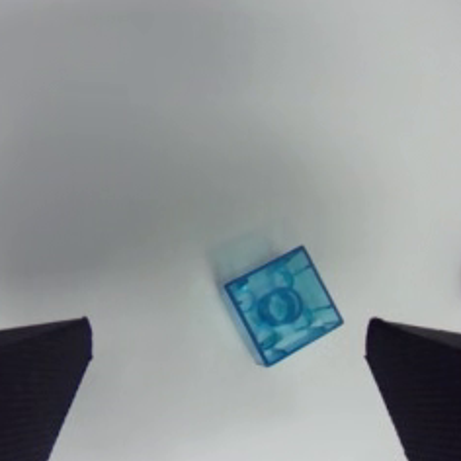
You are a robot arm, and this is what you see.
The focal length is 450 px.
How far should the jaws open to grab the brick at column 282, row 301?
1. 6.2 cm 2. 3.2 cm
2. 3.2 cm

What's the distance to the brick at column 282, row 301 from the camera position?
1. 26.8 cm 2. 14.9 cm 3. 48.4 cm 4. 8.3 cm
2. 14.9 cm

